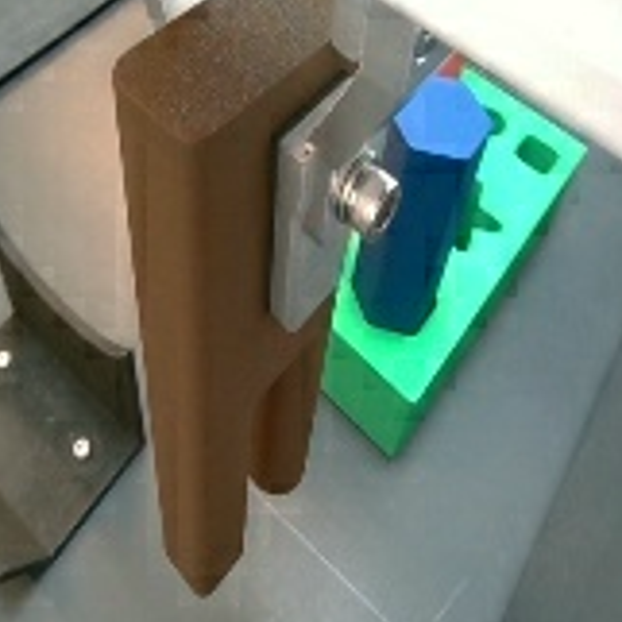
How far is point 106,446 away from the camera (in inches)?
13.84

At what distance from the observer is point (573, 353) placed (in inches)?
17.41

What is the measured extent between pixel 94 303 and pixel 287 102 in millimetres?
333

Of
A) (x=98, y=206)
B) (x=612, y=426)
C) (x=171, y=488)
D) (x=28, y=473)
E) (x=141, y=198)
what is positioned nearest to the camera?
(x=141, y=198)

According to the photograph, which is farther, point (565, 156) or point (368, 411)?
point (565, 156)

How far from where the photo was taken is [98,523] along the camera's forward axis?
335 millimetres

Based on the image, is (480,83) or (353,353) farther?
(480,83)

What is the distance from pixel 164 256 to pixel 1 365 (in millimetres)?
301

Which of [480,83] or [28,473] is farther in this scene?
[480,83]

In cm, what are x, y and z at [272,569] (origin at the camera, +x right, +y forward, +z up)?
(-2.2, 33.7, -11.0)

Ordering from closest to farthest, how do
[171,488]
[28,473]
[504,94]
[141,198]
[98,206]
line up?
[141,198], [171,488], [28,473], [98,206], [504,94]

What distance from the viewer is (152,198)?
0.366 ft

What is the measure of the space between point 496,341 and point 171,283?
1.167 ft

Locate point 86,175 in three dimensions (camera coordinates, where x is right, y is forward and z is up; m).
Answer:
(-0.179, 0.467, 0.081)

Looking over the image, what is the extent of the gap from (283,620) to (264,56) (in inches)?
10.56

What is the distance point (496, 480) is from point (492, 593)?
0.181ft

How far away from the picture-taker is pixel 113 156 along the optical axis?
48.1 centimetres

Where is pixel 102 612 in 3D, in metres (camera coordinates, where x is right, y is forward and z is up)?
(-0.114, 0.311, -0.124)

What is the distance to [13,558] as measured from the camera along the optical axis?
0.960 feet

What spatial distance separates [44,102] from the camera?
50.3cm

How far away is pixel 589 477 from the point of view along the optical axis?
0.373 metres

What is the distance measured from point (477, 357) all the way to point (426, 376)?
90mm

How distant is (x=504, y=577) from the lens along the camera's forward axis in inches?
14.02
